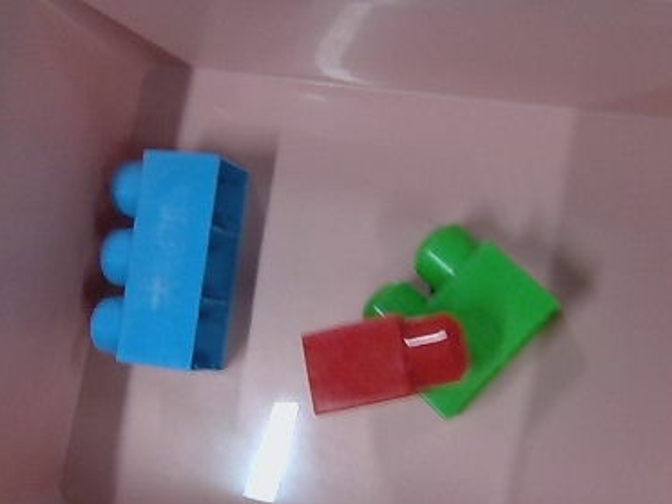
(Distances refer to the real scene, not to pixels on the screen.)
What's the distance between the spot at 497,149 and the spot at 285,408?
15.1 cm.
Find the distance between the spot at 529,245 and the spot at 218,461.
17.5 cm.
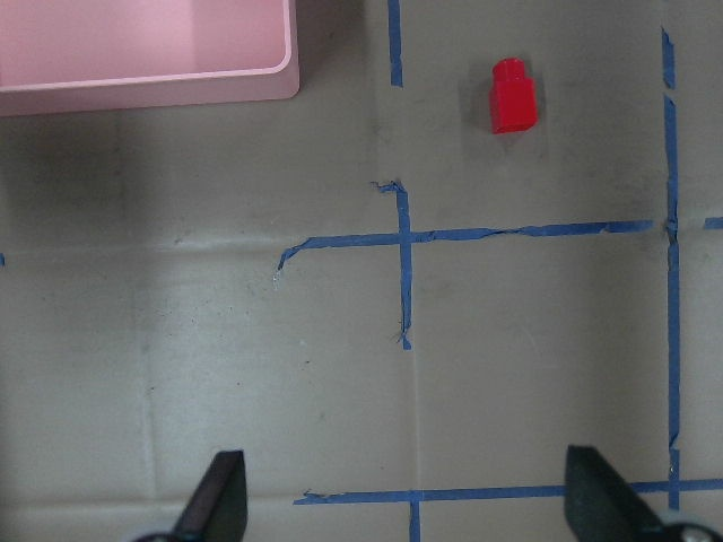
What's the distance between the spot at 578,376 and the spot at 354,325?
21.0 cm.
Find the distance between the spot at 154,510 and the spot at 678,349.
51.1 cm.
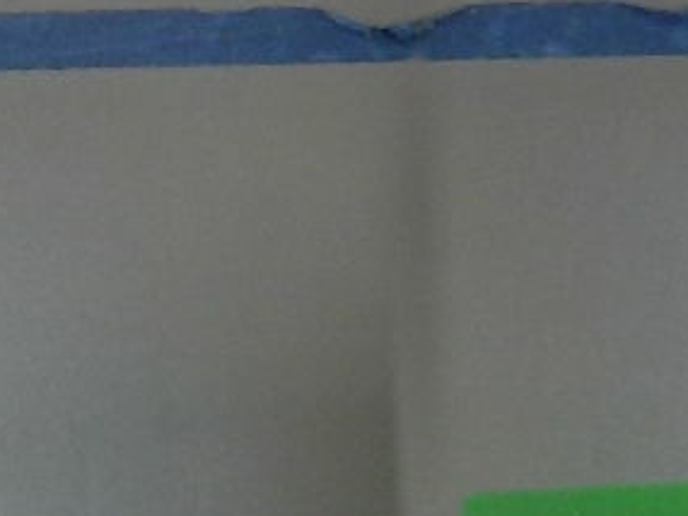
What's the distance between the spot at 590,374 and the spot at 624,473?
2.1 cm.
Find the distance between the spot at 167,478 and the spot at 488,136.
8.9 cm.
